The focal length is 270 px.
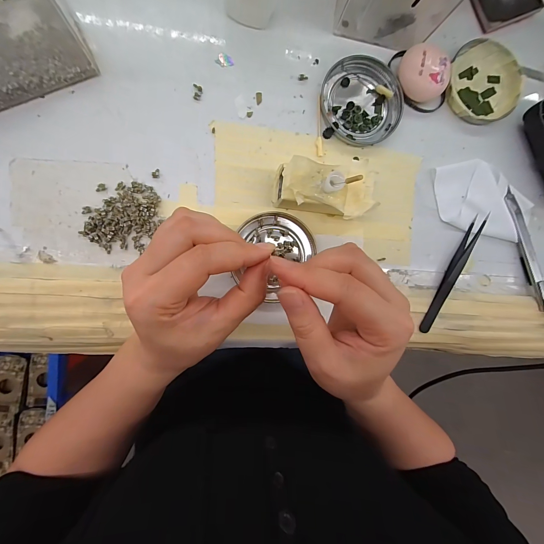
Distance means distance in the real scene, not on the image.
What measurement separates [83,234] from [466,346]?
0.38 metres

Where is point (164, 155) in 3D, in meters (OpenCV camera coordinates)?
(-0.095, -0.102, 0.236)

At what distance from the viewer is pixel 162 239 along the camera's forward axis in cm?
15.1

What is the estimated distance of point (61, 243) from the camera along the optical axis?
22.6 cm

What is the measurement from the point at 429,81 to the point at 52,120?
32.8cm

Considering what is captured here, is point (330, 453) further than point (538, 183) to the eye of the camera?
No

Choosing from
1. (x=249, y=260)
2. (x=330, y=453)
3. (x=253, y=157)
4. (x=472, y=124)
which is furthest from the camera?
(x=472, y=124)

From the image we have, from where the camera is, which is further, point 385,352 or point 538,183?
point 538,183

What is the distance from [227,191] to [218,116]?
0.07 meters

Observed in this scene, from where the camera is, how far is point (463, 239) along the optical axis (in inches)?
11.09

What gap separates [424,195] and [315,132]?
126 millimetres

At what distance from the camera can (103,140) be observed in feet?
0.75

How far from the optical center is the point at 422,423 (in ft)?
0.91

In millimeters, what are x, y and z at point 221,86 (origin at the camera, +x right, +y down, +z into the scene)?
(-45, -166, 241)

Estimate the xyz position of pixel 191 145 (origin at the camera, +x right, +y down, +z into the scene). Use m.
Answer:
(-0.072, -0.112, 0.239)

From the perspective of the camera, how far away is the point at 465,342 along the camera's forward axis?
283 mm

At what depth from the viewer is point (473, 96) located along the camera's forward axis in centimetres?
27.9

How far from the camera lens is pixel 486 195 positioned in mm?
281

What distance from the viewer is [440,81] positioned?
250 millimetres

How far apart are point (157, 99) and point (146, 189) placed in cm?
7.9

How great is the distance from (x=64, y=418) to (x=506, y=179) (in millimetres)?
485

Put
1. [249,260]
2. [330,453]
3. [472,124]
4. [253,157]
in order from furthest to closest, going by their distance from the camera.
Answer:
[472,124] > [253,157] > [330,453] > [249,260]
